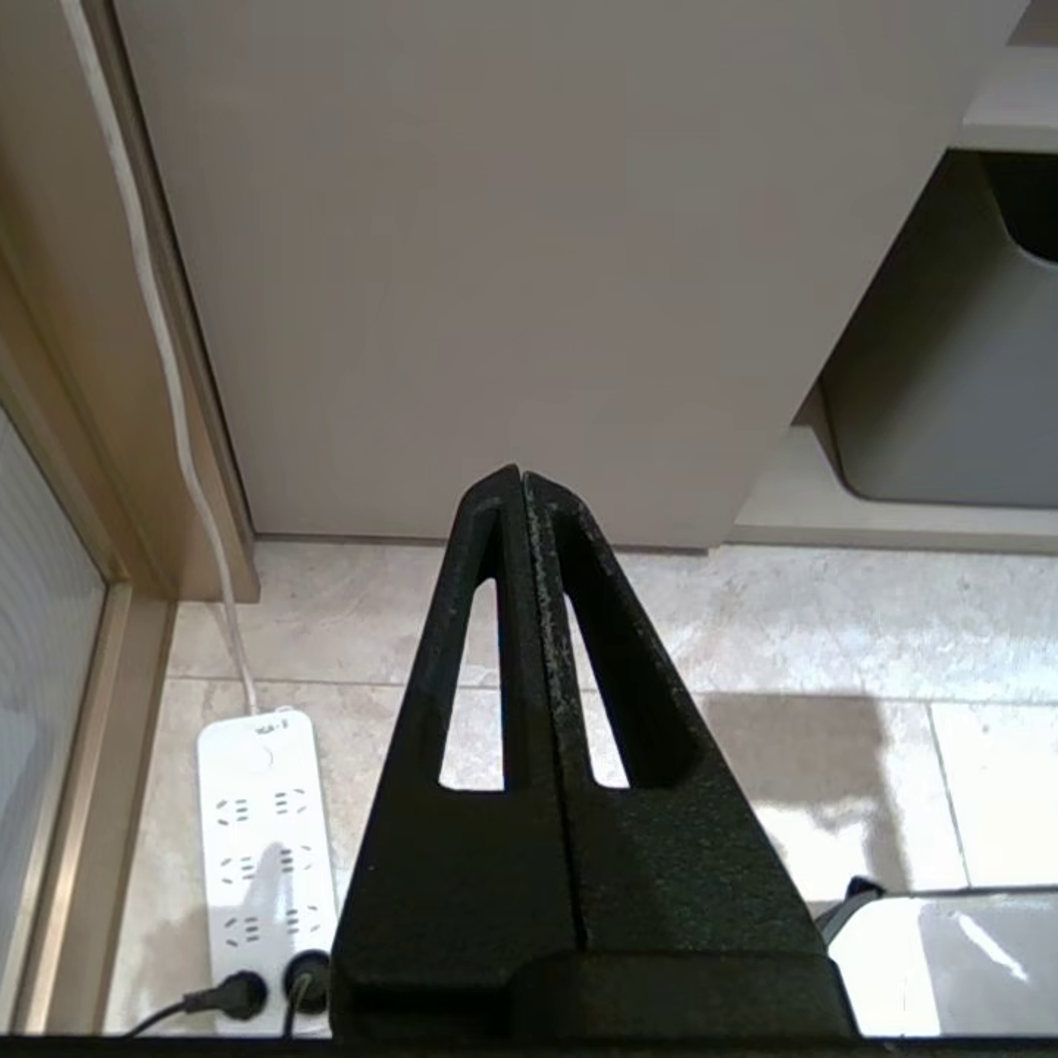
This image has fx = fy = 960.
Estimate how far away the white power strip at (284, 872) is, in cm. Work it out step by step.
Actual span ≈ 9.1 cm
Opposite edges: (206, 880), (332, 868)
Span in the image = √((332 − 206)² + (880 − 868)²) = 127 px
Distance from the camera = focal length × actual span ÷ span in the image = 960 × 9.1 ÷ 127 = 68.8 cm
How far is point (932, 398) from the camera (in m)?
0.71
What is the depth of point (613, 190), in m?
0.50
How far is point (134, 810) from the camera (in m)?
0.74
